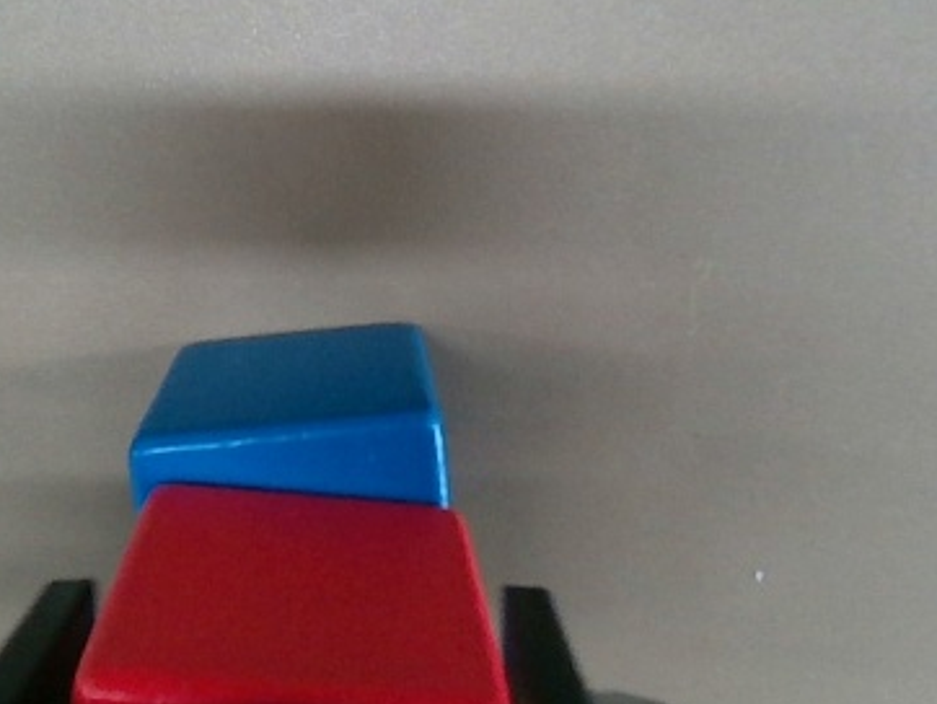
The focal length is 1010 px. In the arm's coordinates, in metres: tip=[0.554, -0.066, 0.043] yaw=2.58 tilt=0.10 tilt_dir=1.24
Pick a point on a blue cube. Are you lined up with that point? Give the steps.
Blue cube: at (301, 423)
Spot straight below the gripper: (306, 632)
Offset right in the image ~ 0.001 m
Offset up in the image ~ 0.035 m
Image right, in the arm's axes = (cos(yaw), sin(yaw)) = (cos(2.58), sin(2.58)) = (-0.846, 0.533)
Image up, in the arm's axes = (-sin(yaw), cos(yaw)) = (-0.533, -0.846)
Move = offset right * image right + offset up * image up = 0.001 * (-0.846, 0.533) + 0.035 * (-0.533, -0.846) = (-0.020, -0.029) m
New position = tip + move = (0.554, -0.066) + (-0.020, -0.029) = (0.534, -0.095) m
Length of the move = sqrt((-0.020)**2 + (-0.029)**2) = 0.035 m
Lined up (within 0.02 m)? 0.035 >= 0.02, so no
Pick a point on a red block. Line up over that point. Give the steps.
Red block: at (288, 669)
Spot straight below the gripper: (306, 632)
Offset right in the image ~ 0.000 m
Offset up in the image ~ 0.021 m (as if seen from straight overhead; perspective puts the point's pixel below the landing spot)
Image right, in the arm's axes = (cos(yaw), sin(yaw)) = (cos(2.58), sin(2.58)) = (-0.846, 0.533)
Image up, in the arm's axes = (-sin(yaw), cos(yaw)) = (-0.533, -0.846)
Move = offset right * image right + offset up * image up = 0.000 * (-0.846, 0.533) + 0.021 * (-0.533, -0.846) = (-0.011, -0.018) m
New position = tip + move = (0.554, -0.066) + (-0.011, -0.018) = (0.543, -0.084) m
Length of the move = sqrt((-0.011)**2 + (-0.018)**2) = 0.021 m
Lined up to begin with (within 0.02 m)? 0.021 >= 0.02, so no
